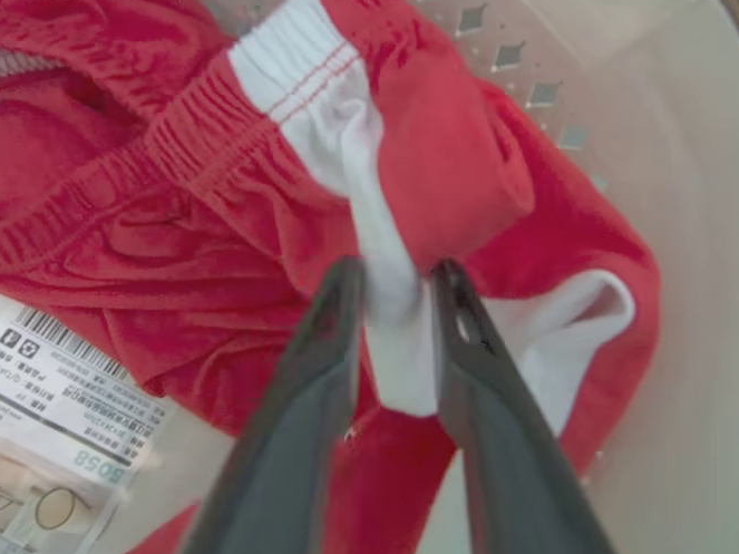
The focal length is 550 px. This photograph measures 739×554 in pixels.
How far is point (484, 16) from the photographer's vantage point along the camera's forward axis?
0.121 metres

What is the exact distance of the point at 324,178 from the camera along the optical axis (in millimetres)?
112

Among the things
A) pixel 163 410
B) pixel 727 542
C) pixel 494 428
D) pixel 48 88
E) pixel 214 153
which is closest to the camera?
pixel 494 428

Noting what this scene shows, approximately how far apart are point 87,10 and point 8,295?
81 millimetres

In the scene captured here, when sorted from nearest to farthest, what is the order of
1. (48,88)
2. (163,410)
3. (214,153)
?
(214,153) < (48,88) < (163,410)

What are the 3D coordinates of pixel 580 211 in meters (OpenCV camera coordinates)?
(0.042, -0.013, 0.109)

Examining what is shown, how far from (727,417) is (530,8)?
9.1 cm

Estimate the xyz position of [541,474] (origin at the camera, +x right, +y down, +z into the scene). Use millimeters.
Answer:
(20, 22, 63)

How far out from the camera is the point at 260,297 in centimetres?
16.3

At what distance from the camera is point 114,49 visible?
140mm

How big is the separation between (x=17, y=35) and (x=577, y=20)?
129mm

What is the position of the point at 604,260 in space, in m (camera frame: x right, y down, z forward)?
(0.047, -0.003, 0.109)

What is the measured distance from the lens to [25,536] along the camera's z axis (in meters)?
0.164

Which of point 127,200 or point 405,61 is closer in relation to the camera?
point 405,61

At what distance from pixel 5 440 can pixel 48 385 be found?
0.019 m

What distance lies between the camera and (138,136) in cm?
14.7

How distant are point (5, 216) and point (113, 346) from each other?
47 mm

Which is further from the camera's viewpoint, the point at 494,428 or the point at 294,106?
the point at 294,106

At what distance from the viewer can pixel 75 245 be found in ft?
0.495

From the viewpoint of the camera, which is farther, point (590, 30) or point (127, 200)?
point (127, 200)

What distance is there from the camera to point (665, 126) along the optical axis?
0.113m

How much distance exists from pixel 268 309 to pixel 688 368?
10.9 centimetres

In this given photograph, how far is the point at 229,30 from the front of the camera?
16.7cm
